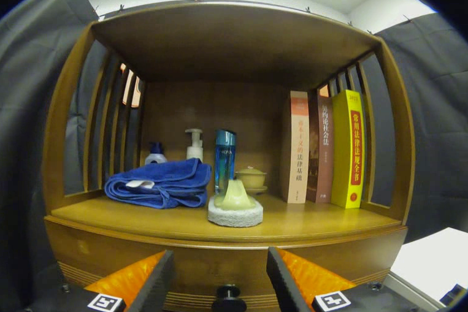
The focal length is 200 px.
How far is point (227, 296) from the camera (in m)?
0.183
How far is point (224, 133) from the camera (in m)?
0.513
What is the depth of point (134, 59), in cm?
40.1
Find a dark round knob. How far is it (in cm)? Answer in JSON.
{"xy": [229, 306], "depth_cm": 17.4}
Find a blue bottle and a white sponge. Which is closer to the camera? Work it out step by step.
Blue bottle: at (226, 136), depth ~ 51.4 cm
White sponge: at (234, 219), depth ~ 25.2 cm
Comparison: 25.2 < 51.4
Answer: white sponge
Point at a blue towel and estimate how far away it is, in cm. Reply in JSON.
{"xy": [180, 177], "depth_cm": 35.9}
